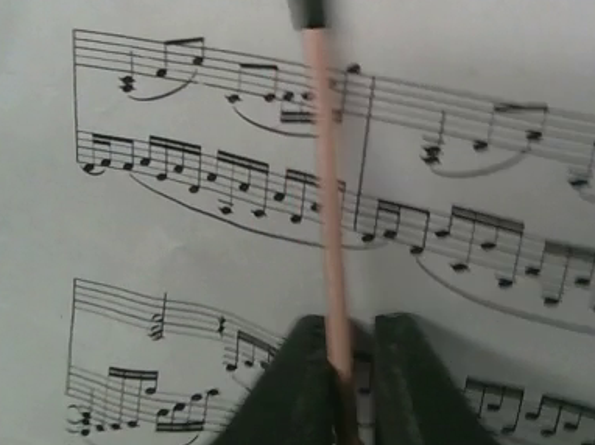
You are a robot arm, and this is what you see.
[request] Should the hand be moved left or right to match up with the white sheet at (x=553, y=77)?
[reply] right
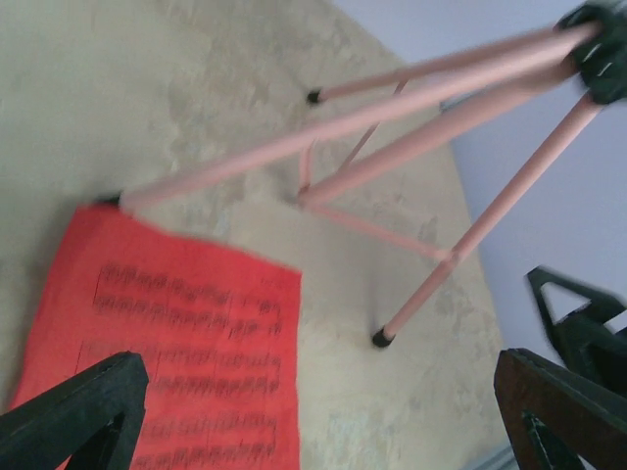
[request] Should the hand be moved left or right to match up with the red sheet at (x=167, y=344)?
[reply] left
